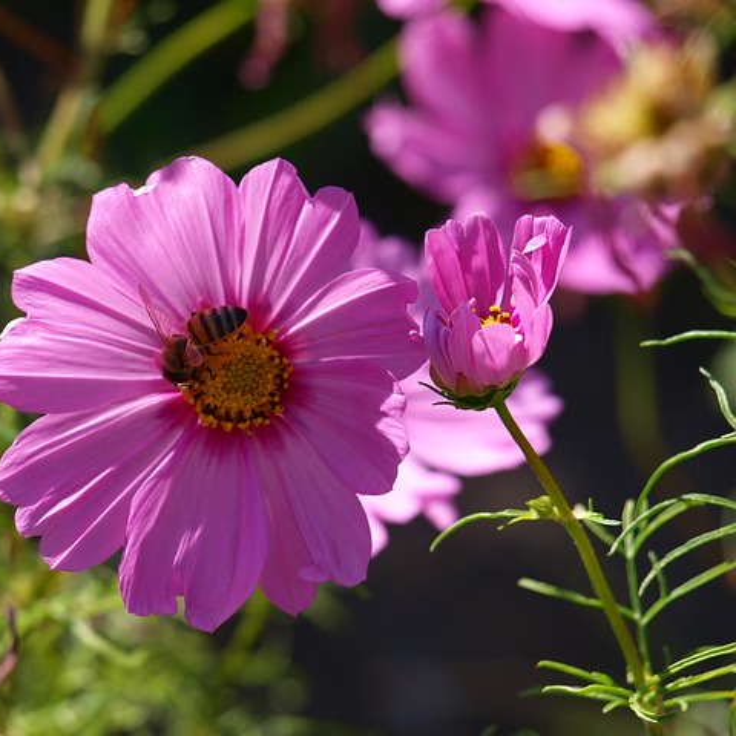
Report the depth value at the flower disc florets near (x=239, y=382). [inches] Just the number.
11.9
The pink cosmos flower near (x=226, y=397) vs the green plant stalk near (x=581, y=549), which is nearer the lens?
green plant stalk
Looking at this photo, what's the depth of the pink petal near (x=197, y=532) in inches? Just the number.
11.1
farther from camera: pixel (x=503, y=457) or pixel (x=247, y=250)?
pixel (x=503, y=457)
